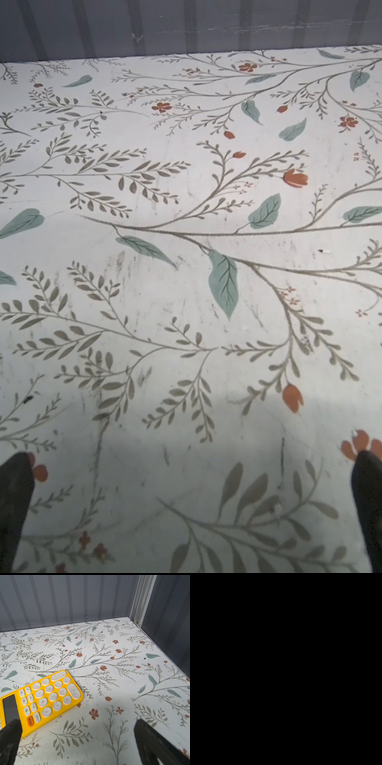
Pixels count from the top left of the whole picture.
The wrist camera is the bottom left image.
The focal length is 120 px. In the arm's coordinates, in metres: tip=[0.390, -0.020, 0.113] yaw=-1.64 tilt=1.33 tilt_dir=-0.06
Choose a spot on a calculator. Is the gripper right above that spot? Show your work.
Calculator: at (42, 700)
Going straight down, the gripper lands at: (80, 757)
Offset right in the picture ~ -0.066 m
Offset up in the picture ~ 0.077 m
Picture right, in the arm's axes = (cos(yaw), sin(yaw)) = (cos(-1.64), sin(-1.64)) = (-0.069, -0.998)
Picture up, in the arm's axes = (-sin(yaw), cos(yaw)) = (0.998, -0.069)
Move = offset right * picture right + offset up * picture up = -0.066 * (-0.069, -0.998) + 0.077 * (0.998, -0.069) = (0.081, 0.061) m
Goal = tip + move = (0.390, -0.020) + (0.081, 0.061) = (0.471, 0.041) m
Distance to move = sqrt(0.081**2 + 0.061**2) = 0.101 m
Lined up (within 0.02 m)? 0.101 >= 0.02, so no
